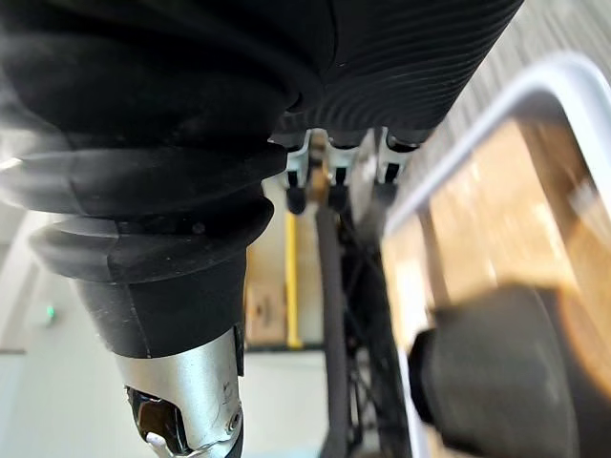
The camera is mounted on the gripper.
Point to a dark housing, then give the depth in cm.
column 496, row 373, 19 centimeters
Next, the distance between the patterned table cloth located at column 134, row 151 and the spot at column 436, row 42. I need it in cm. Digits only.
no patterned table cloth in view
